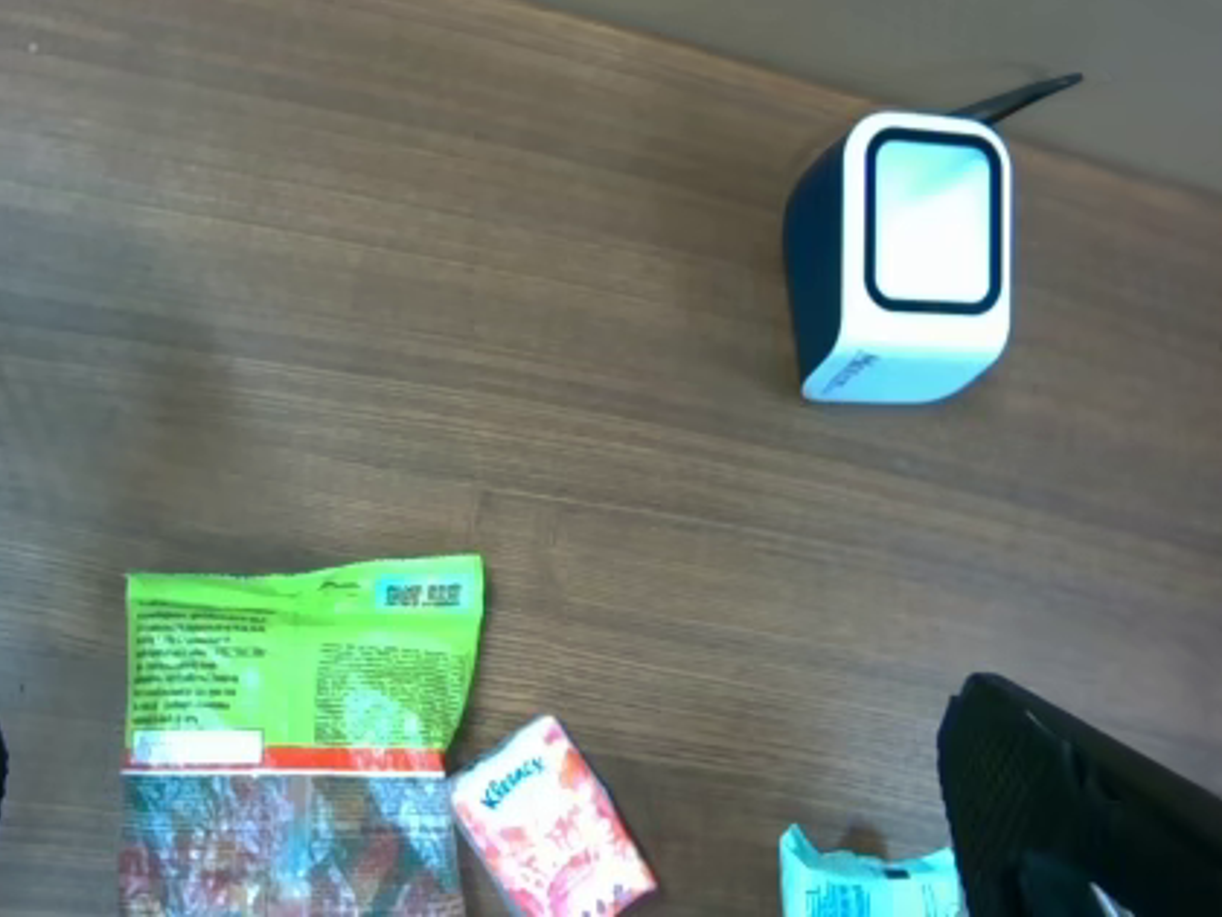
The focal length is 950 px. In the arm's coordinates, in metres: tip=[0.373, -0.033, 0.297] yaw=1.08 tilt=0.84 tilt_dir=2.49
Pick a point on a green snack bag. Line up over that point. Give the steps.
Green snack bag: at (304, 671)
Going straight down, the gripper lands at: (331, 751)
Gap right in the picture ≈ -0.013 m
Gap up in the picture ≈ 0.029 m
Picture right, in the arm's axes = (cos(yaw), sin(yaw)) = (cos(1.08), sin(1.08)) = (0.471, 0.882)
Picture up, in the arm's axes = (-sin(yaw), cos(yaw)) = (-0.882, 0.471)
Move = gap right × picture right + gap up × picture up = -0.013 × (0.471, 0.882) + 0.029 × (-0.882, 0.471) = (-0.032, 0.002) m
Goal = tip + move = (0.373, -0.033) + (-0.032, 0.002) = (0.341, -0.031) m
Distance to move = √((-0.032)² + 0.002²) = 0.032 m
Lined up before moving (within 0.02 m)? 0.032 ≥ 0.02, so no
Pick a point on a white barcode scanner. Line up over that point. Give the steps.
White barcode scanner: at (897, 213)
Going straight down, the gripper lands at: (331, 751)
Gap right in the picture ≈ 0.237 m
Gap up in the picture ≈ 0.231 m
Picture right, in the arm's axes = (cos(yaw), sin(yaw)) = (cos(1.08), sin(1.08)) = (0.471, 0.882)
Picture up, in the arm's axes = (-sin(yaw), cos(yaw)) = (-0.882, 0.471)
Move = gap right × picture right + gap up × picture up = 0.237 × (0.471, 0.882) + 0.231 × (-0.882, 0.471) = (-0.092, 0.318) m
Goal = tip + move = (0.373, -0.033) + (-0.092, 0.318) = (0.281, 0.285) m
Distance to move = √((-0.092)² + 0.318²) = 0.331 m
Lined up before moving (within 0.02 m)? 0.331 ≥ 0.02, so no
